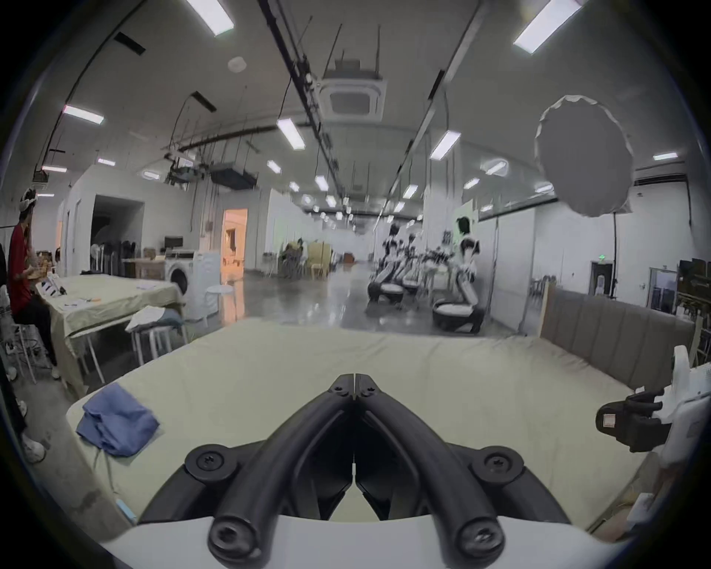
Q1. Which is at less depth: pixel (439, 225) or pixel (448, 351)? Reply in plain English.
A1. Should be pixel (448, 351).

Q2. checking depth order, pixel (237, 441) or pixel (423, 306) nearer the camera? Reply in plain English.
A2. Pixel (237, 441) is closer to the camera.

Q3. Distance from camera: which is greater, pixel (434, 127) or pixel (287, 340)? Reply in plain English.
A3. Pixel (434, 127) is further.

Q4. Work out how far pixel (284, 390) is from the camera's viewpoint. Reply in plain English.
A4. I'd estimate 22.1 inches.

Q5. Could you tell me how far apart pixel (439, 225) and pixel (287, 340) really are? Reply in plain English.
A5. About 245.4 inches.

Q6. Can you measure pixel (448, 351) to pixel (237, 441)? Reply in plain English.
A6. Just about 36.5 inches.

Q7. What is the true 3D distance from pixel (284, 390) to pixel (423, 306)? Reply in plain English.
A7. Around 154.2 inches.

